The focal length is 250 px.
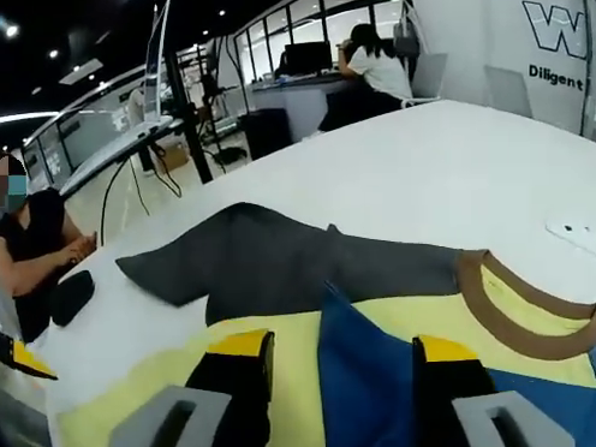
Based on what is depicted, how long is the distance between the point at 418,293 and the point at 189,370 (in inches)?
6.93

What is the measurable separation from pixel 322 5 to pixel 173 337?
4.35 m

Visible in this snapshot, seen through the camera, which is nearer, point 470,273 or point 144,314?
point 470,273

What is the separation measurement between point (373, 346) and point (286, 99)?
2.22 meters

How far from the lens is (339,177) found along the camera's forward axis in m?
0.34

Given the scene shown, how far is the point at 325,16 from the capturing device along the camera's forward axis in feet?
9.52

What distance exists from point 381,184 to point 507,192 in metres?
0.17

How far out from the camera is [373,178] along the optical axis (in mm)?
321

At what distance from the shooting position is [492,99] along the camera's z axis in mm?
1072

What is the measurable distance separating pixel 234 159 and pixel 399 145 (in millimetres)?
2649

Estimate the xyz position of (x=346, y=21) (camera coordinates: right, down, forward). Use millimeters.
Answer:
(560, -2854, 2675)

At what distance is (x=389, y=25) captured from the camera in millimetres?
2240

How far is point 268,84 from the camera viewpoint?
2365 mm

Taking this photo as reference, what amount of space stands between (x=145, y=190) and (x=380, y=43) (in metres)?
3.02

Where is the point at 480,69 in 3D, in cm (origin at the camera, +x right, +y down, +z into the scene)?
(133.6, -120.1, 128.5)

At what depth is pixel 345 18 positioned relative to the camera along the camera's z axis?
267.0cm

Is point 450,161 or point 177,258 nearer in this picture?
point 177,258

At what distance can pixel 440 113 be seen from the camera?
561 mm

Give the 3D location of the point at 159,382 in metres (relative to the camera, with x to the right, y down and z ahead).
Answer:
(-0.110, 0.117, 0.142)

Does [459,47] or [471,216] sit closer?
[471,216]

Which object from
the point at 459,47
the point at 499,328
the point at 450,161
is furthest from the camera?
the point at 459,47

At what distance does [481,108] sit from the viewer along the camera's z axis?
587 millimetres

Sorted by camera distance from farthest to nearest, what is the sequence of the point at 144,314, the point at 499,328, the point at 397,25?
the point at 397,25, the point at 144,314, the point at 499,328
